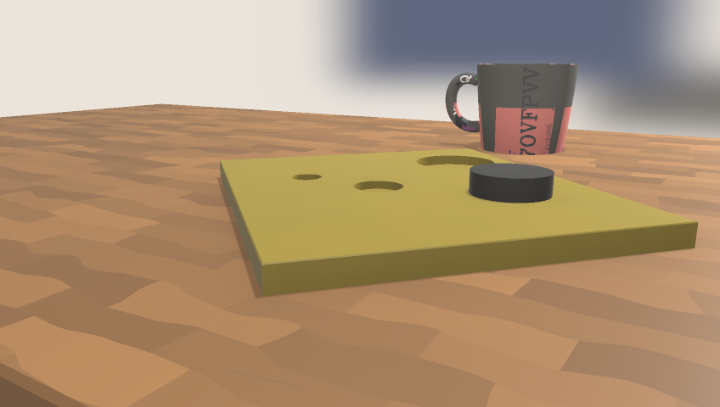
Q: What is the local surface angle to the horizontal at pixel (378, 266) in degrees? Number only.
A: 90
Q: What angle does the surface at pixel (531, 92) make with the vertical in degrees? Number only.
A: 5
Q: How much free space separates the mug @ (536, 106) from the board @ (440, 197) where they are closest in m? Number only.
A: 0.058
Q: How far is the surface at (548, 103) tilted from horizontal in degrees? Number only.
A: 85
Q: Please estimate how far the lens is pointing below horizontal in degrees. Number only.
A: 14
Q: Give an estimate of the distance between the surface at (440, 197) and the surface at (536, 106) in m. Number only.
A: 0.218
